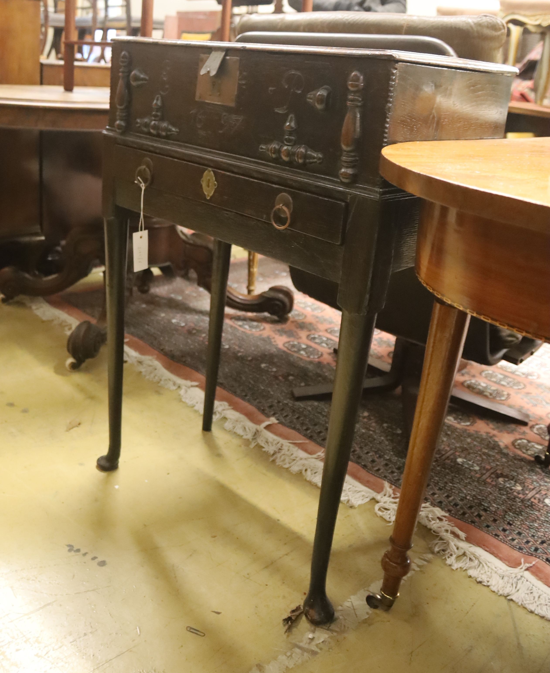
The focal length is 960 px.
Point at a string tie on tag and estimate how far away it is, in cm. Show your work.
Position in the image: (141, 213)
Edges: (138, 175), (141, 231)
Size in the image = sqrt((141 - 138)**2 + (231 - 175)**2) = 56 px
True size ~ 7.9 cm
Depth = focal length * true size / size in the image = 960 * 7.9 / 56 = 135.4 cm
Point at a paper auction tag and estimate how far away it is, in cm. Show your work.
Position in the image: (141, 238)
Edges: (140, 270), (141, 178)
Size in the image = sqrt((141 - 140)**2 + (270 - 178)**2) = 92 px
True size ~ 13.7 cm
Depth = focal length * true size / size in the image = 960 * 13.7 / 92 = 143.0 cm
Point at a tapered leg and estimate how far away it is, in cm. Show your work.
Position in the image: (339, 453)
Edges: (312, 622), (358, 316)
Size in the image = sqrt((358 - 312)**2 + (622 - 316)**2) = 309 px
True size ~ 38.8 cm
Depth = focal length * true size / size in the image = 960 * 38.8 / 309 = 120.5 cm
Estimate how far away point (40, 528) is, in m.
1.39
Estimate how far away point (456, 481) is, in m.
1.60
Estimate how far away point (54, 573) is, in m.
1.31
